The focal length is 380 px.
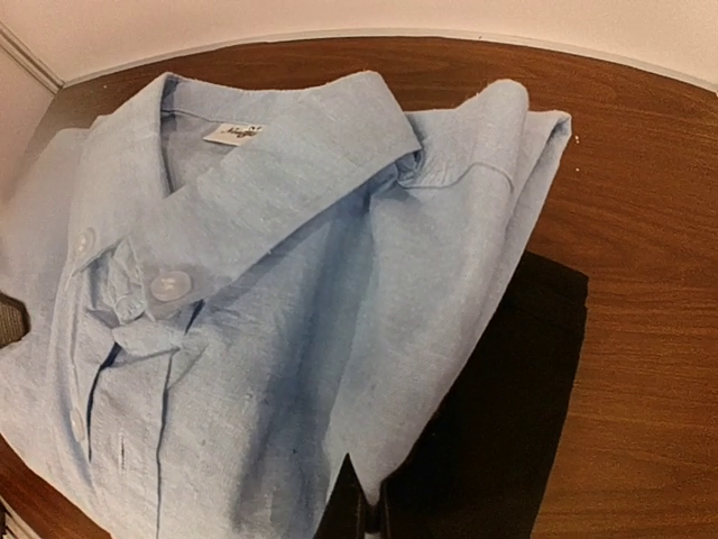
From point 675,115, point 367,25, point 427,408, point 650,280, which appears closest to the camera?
point 427,408

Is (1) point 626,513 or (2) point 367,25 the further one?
(2) point 367,25

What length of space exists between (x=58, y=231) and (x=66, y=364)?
0.066m

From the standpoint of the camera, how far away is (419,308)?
93 millimetres

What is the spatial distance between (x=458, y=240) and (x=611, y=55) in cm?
43.8

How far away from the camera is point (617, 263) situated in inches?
10.65

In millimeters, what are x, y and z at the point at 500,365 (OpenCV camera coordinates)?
(78, 56, 205)

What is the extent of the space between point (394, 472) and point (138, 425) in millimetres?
80

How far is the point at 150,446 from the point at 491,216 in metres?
0.121

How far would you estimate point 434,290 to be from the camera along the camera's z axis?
3.70 inches

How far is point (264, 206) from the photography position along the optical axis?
0.110m

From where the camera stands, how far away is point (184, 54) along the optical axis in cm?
46.0

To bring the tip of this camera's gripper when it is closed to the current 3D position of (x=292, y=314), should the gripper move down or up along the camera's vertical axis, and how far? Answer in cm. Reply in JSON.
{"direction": "up", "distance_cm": 4.1}

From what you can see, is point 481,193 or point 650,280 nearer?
point 481,193

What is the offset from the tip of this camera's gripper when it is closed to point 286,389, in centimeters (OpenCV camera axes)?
(-2.3, -2.1, 0.9)

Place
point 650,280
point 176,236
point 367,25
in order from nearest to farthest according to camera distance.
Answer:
1. point 176,236
2. point 650,280
3. point 367,25

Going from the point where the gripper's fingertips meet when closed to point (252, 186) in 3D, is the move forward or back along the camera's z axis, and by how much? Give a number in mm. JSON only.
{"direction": "forward", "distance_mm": 19}

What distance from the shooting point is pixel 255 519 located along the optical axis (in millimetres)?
90

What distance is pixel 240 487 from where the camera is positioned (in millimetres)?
90

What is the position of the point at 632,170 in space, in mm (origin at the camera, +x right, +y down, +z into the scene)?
(254, -92, 291)

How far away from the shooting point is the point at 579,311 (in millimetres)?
206

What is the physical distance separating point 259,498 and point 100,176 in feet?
0.460

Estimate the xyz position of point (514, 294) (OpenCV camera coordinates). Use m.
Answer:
(0.089, 0.016, 0.214)

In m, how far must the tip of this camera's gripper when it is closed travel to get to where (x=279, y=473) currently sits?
0.026

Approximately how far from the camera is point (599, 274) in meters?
0.271

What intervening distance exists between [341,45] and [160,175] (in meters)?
0.361
